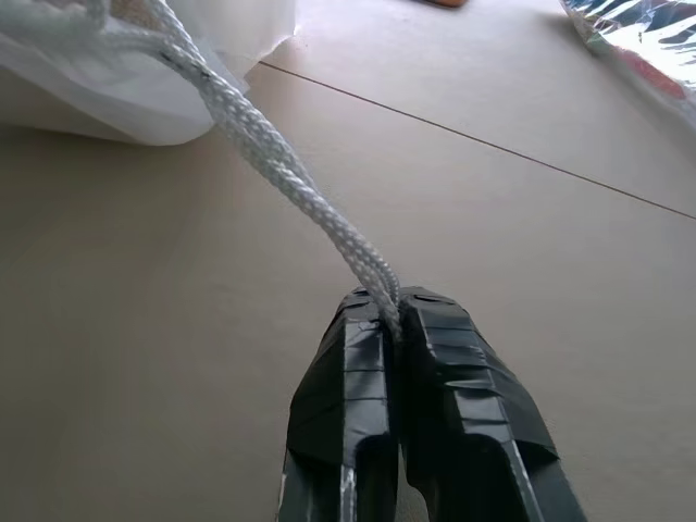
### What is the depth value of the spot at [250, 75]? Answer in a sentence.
That's 23.7 cm.

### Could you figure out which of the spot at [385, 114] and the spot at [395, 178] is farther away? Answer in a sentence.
The spot at [385, 114] is deeper.

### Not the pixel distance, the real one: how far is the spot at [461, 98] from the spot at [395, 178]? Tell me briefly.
Estimated: 9.6 cm.

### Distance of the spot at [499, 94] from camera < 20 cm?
nope

